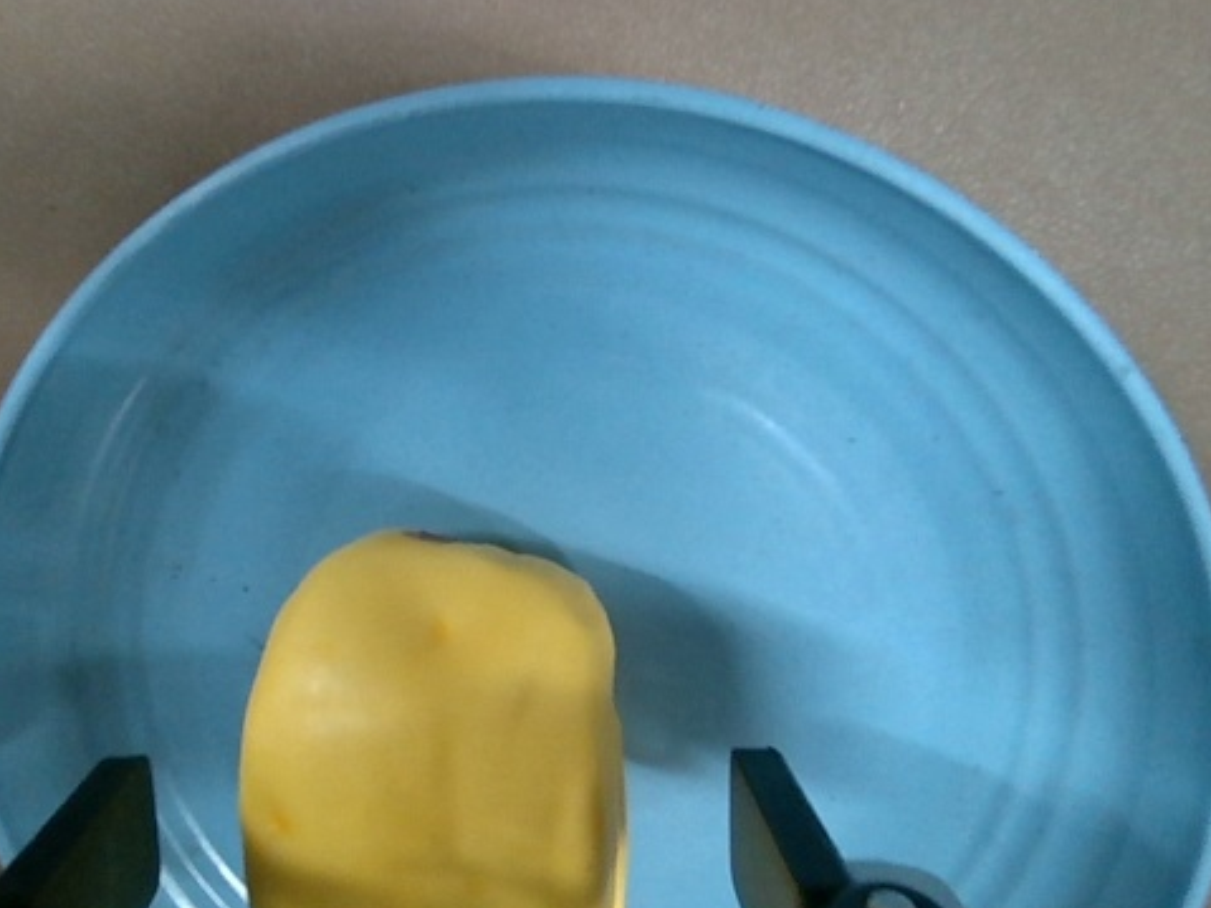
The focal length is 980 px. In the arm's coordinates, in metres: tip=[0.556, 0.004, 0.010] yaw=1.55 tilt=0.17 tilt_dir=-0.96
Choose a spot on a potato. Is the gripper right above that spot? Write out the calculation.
Potato: pixel (438, 777)
Spot straight below the gripper: (445, 780)
Offset right in the image ≈ 0.005 m
Offset up in the image ≈ 0.019 m
Image right, in the arm's axes = (cos(yaw), sin(yaw)) = (cos(1.55), sin(1.55)) = (0.021, 1.000)
Image up, in the arm's axes = (-sin(yaw), cos(yaw)) = (-1.000, 0.021)
Move = offset right × image right + offset up × image up = 0.005 × (0.021, 1.000) + 0.019 × (-1.000, 0.021) = (-0.019, 0.005) m
Target = tip + move = (0.556, 0.004) + (-0.019, 0.005) = (0.537, 0.009) m
Distance to move = √((-0.019)² + 0.005²) = 0.01965 m
Lined up (within 0.02 m)? 0.01965 < 0.02, so yes
